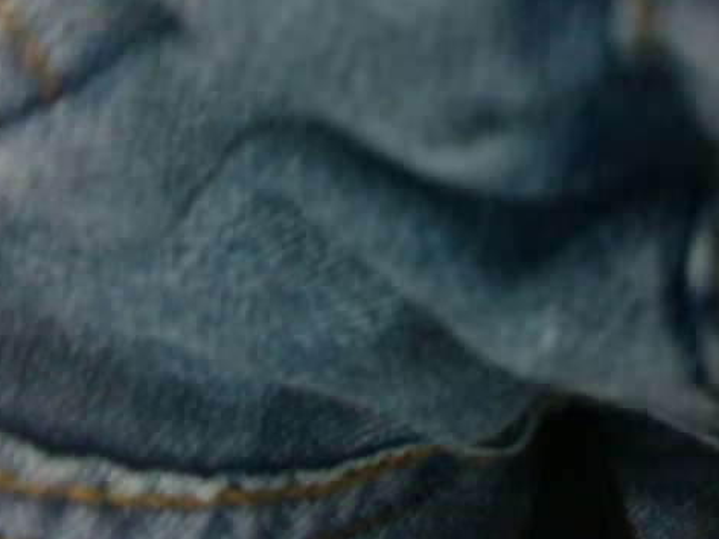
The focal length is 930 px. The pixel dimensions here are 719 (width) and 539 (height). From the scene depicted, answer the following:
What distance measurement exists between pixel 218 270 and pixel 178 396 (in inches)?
0.74

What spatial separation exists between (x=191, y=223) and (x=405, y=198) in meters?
0.024

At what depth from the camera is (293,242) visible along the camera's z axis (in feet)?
0.343

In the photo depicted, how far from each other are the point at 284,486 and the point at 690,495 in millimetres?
52

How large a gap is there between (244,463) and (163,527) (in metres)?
0.012

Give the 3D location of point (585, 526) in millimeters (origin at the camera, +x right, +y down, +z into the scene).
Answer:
(23, 26, 95)

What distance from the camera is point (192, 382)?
0.114 meters

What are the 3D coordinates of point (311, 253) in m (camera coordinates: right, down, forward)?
(-0.005, -0.002, 0.105)

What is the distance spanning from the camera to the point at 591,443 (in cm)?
11.3

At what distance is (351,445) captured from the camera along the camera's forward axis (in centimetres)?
11.7

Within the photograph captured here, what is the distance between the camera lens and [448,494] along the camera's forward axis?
0.388 feet

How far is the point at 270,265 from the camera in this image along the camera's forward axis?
105 millimetres

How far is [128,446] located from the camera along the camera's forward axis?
0.115 m

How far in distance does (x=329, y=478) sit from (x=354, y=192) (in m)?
0.038

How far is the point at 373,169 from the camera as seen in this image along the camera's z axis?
0.335 feet

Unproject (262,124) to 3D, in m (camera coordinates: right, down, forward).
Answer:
(-0.011, -0.016, 0.103)

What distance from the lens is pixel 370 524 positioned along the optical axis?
0.386 ft
